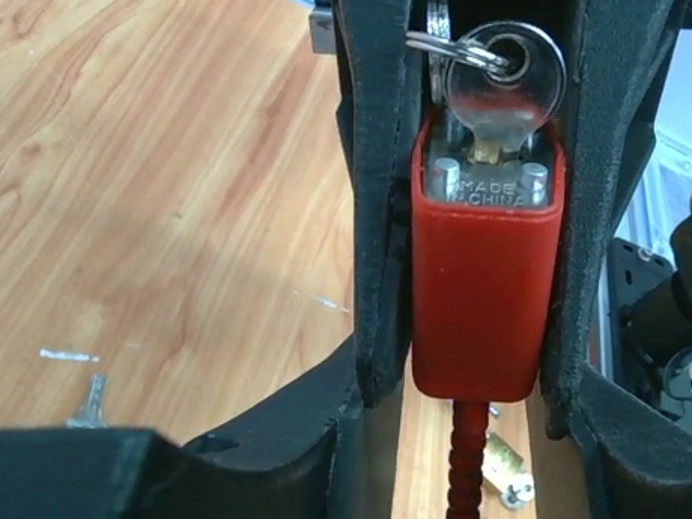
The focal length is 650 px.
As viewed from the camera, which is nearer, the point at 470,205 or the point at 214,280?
the point at 470,205

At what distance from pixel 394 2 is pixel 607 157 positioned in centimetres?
3.5

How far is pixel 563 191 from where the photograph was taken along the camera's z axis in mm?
81

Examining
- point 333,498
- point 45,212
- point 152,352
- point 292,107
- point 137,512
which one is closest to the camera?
point 137,512

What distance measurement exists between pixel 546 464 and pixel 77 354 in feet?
1.029

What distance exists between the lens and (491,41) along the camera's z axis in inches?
3.02

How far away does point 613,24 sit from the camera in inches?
3.10

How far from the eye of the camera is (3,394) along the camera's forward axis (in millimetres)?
338

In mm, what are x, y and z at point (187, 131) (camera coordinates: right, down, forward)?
(-104, -87, 466)

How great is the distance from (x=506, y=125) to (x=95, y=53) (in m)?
0.458

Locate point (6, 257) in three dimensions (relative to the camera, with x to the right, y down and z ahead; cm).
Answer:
(-17.3, -0.1, 37.6)

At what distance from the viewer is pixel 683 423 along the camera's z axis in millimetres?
452

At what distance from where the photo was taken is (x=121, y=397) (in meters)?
0.353

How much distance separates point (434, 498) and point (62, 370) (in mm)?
207

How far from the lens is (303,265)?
0.435 meters

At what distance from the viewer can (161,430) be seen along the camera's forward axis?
0.350 metres

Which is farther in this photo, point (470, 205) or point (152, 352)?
point (152, 352)

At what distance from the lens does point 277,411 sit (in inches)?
3.60

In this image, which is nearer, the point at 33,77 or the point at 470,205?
the point at 470,205

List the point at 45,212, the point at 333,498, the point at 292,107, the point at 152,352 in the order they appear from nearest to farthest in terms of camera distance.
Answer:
the point at 333,498 → the point at 152,352 → the point at 45,212 → the point at 292,107

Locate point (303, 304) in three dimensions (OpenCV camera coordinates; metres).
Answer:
(-0.024, 0.028, 0.418)

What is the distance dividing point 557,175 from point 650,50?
0.074ft

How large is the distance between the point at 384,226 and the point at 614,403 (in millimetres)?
41
